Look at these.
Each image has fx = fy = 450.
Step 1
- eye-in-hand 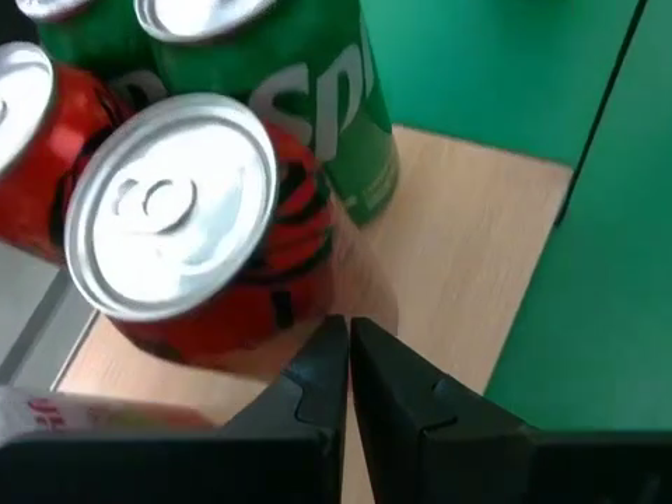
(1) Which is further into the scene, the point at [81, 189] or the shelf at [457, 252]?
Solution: The shelf at [457, 252]
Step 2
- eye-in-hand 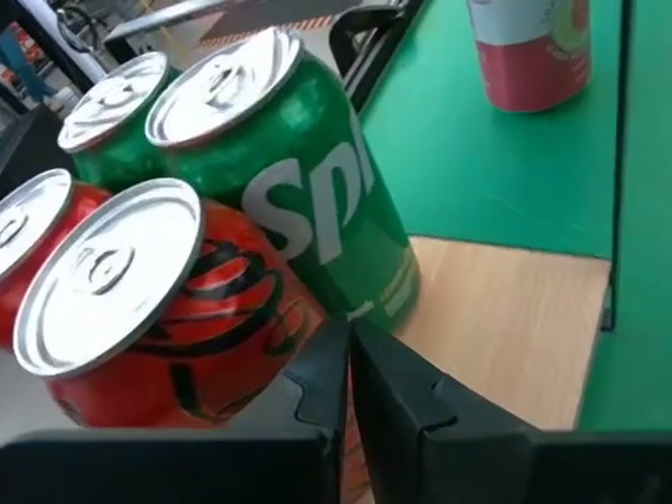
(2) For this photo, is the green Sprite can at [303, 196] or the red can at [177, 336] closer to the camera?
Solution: The red can
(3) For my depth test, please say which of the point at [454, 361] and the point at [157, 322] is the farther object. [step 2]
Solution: The point at [454, 361]
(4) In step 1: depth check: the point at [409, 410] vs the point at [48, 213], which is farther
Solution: The point at [48, 213]
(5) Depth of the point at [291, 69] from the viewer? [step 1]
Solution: Roughly 4.9 inches
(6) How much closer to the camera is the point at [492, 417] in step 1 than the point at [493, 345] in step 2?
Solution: 4.7 inches
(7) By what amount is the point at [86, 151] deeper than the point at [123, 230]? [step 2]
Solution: Roughly 2.0 inches
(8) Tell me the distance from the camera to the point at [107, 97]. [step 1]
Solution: Roughly 5.6 inches
